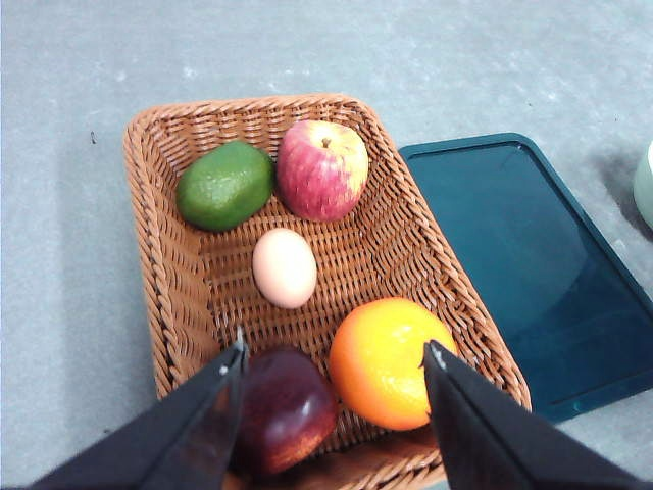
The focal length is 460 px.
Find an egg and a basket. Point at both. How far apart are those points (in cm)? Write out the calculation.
Egg: at (285, 267), depth ~ 30.8 cm
Basket: at (164, 265), depth ~ 28.0 cm
Gap across the image ~ 6.9 cm
Depth gap = 30.8 - 28.0 = 2.8 cm
Total distance = sqrt(gap across the image**2 + depth gap**2) = sqrt(6.9**2 + 2.8**2) = 7.4 cm
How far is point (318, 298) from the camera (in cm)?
34.4
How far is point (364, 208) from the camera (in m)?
0.39
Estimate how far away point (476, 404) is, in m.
0.09
